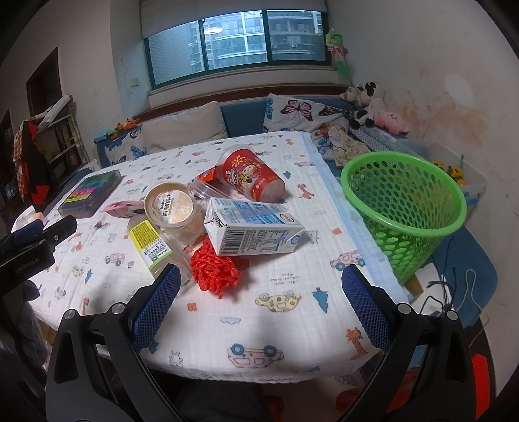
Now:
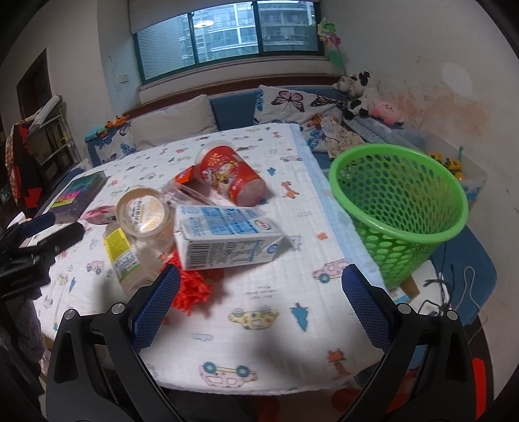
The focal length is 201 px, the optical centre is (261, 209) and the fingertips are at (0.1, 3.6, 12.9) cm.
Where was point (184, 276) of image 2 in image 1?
[217, 261]
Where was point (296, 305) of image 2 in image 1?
[317, 290]
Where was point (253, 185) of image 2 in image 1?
[273, 186]
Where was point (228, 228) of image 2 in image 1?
[259, 218]
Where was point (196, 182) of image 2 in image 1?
[217, 182]
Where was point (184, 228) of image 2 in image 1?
[220, 216]
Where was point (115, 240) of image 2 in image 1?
[142, 231]
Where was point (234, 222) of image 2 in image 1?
[262, 215]
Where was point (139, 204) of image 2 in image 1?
[168, 198]
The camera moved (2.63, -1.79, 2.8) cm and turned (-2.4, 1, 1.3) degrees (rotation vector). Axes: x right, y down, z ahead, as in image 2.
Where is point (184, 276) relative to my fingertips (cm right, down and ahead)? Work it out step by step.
Match in image 1: (217, 261)
Lens distortion: too large to triangulate
Depth by eye ≈ 17.8 cm
Right of the camera ≈ -7.5 cm
Down from the camera ≈ 6.5 cm
Offset = (right, down, depth) - fingertips = (-7.5, 6.5, 17.8) - (0.1, 3.6, 12.9) = (-7.6, 2.9, 4.9) cm
Would the fingertips close on that exact spot? no
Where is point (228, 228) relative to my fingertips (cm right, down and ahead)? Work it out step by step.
Match in image 1: (259, 218)
Lens distortion: small
With the camera's turn undone = (259, 218) rotated by (2.4, -1, -1.3) degrees = (256, 210)
Shift in x = 256 - 228 = 28 px
Pixels from centre = 256 - 261 = -5 px
Depth = (focal length · move right - pixels from centre · move ahead) / shift = (201 · 2.63 - (-5) · 2.8) / 28 = (528.63 - (-14)) / 28 = 542.63 / 28 = 19.4 cm
Right of the camera = (x - centre x) · depth / focal length = (228 - 261) · 19.4 / 201 = -3.2 cm
Down from the camera = (y - centre y) · depth / focal length = (228 - 209) · 19.4 / 201 = 1.8 cm
Offset = (right, down, depth) - fingertips = (-3.2, 1.8, 19.4) - (0.1, 3.6, 12.9) = (-3.3, -1.8, 6.5) cm
Would the fingertips close on that exact spot? no
